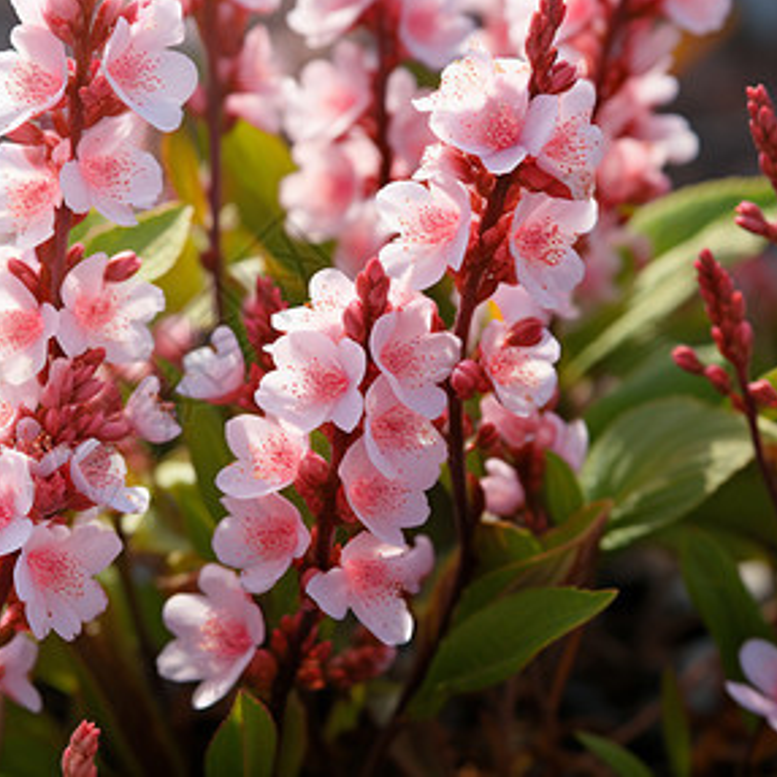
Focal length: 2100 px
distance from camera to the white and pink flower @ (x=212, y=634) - 10.6 in.
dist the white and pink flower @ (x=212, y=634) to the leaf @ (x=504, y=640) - 1.5 in.
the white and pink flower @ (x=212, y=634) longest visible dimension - 0.7 in.
